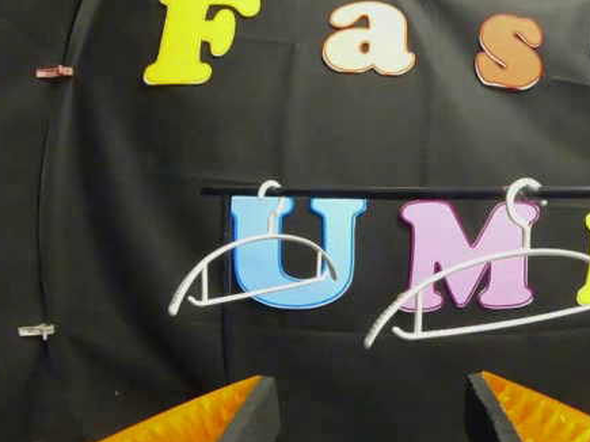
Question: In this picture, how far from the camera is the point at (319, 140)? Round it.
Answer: about 100 centimetres

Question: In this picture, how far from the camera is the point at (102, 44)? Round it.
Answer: about 101 centimetres

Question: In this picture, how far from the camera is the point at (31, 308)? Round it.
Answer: about 92 centimetres

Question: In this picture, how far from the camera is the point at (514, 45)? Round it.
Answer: about 97 centimetres

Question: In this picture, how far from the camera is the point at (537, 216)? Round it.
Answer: about 94 centimetres

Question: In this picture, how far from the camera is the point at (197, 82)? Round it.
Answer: about 100 centimetres

